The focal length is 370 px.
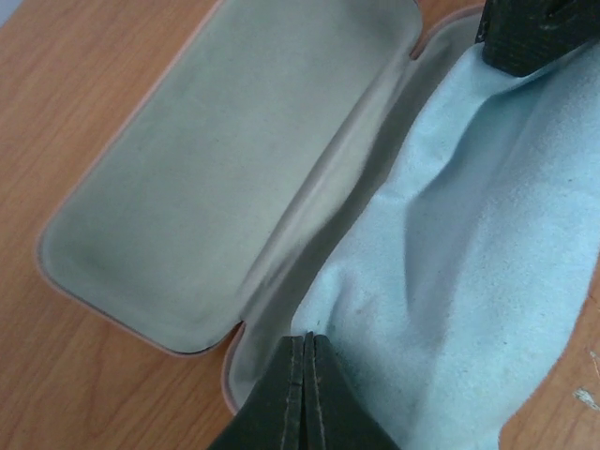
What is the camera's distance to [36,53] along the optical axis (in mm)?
208

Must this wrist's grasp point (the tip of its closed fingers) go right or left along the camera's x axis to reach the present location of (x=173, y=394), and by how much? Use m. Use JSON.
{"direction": "left", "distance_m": 0.047}

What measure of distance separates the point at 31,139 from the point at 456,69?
0.203m

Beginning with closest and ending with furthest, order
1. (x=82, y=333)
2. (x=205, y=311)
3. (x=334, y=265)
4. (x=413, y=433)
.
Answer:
1. (x=413, y=433)
2. (x=334, y=265)
3. (x=205, y=311)
4. (x=82, y=333)

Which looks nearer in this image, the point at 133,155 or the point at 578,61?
the point at 578,61

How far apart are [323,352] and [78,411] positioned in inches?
4.65

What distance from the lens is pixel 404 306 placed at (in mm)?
95

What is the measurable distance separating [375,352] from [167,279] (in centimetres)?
7.6

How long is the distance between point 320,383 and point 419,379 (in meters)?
0.027

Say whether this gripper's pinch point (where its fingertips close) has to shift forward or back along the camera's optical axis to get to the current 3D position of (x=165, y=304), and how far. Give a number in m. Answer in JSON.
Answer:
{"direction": "forward", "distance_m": 0.031}

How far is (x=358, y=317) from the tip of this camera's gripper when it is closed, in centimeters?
1.8

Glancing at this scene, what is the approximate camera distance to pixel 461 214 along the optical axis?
0.334 feet

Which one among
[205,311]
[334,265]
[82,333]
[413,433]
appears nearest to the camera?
[413,433]

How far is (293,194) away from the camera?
0.453ft

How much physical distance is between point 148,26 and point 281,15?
94mm

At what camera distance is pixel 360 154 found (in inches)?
5.32

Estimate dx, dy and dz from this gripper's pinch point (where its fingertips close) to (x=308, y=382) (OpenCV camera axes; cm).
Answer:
(0.1, -0.4, -2.2)

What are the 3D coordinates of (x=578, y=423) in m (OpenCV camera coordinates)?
(0.084, 0.059, 0.109)

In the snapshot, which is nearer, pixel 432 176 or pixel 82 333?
pixel 432 176

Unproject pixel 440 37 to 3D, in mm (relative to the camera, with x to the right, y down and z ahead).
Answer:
(55, -73, 139)

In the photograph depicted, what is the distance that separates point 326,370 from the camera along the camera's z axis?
2.87 inches

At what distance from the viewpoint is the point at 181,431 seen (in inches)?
5.17

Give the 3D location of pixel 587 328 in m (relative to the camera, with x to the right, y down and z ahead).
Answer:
(0.092, 0.032, 0.115)

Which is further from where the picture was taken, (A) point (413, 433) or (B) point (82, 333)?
(B) point (82, 333)

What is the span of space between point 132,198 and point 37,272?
0.078m

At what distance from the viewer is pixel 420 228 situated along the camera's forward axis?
0.355 feet

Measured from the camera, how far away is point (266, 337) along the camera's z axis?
0.124 metres
